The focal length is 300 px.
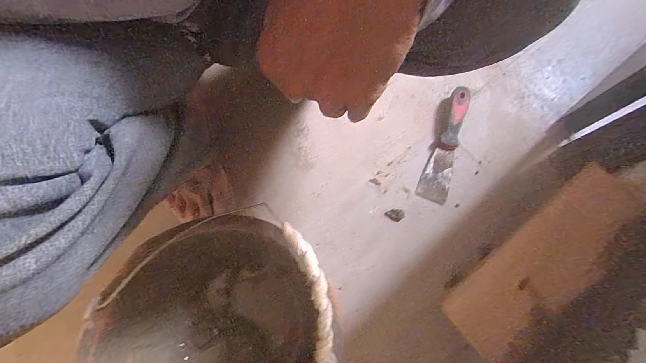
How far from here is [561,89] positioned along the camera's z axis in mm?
547

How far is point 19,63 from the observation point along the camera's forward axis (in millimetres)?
160

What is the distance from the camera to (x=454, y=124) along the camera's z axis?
1.643 ft

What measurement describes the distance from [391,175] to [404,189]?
0.031 metres

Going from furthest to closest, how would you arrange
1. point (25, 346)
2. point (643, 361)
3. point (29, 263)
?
point (643, 361), point (25, 346), point (29, 263)

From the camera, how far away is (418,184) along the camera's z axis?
49.9 centimetres

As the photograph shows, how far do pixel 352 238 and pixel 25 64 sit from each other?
0.414 metres

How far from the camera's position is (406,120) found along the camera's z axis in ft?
1.709

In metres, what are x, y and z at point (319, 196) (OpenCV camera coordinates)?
(-0.006, 0.024, 0.503)

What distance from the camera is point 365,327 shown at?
1.455 ft

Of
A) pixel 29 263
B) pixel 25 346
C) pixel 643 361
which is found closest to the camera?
pixel 29 263

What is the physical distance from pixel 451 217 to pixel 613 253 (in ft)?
0.706

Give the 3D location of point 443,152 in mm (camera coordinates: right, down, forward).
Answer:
(199, -47, 501)

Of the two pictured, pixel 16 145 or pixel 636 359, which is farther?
pixel 636 359

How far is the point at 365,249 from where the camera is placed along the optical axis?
1.579ft

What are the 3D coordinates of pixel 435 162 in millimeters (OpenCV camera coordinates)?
(186, -31, 501)

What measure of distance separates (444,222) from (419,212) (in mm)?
42

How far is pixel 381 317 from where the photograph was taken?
445 millimetres

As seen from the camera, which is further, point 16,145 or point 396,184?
point 396,184

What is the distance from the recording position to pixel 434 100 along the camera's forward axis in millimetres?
526

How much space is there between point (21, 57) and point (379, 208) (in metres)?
0.429

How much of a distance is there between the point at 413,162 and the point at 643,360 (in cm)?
50.6

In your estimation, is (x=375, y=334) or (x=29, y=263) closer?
(x=29, y=263)
